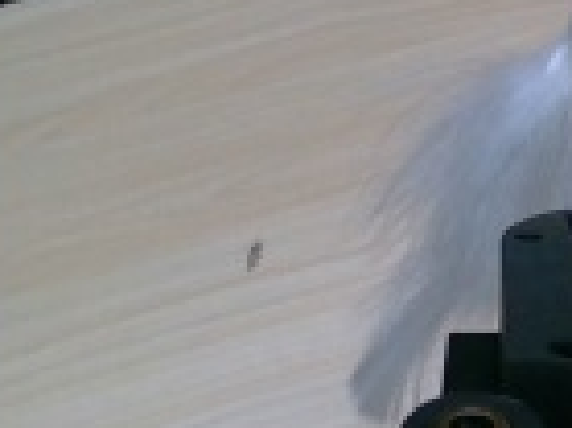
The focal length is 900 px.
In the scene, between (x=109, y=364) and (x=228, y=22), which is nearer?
(x=109, y=364)

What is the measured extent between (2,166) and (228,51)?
12.1 centimetres

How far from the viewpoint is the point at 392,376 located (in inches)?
13.55

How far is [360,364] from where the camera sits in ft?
1.152

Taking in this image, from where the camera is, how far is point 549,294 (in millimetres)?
91

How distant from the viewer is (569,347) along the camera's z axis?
0.082m

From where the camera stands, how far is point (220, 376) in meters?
0.361

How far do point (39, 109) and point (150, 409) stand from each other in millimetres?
188

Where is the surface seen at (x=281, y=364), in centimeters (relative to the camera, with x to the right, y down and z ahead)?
(0.0, 5.9, 35.8)

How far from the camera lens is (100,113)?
47.0 cm

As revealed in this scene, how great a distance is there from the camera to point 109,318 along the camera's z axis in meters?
0.389

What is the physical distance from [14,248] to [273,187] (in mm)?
113

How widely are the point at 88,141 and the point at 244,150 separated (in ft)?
0.249

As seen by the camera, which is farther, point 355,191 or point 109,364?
point 355,191

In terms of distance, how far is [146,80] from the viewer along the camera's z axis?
48.1cm

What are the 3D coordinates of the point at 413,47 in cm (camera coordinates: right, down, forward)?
(6.6, -8.6, 46.2)

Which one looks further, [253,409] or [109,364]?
[109,364]
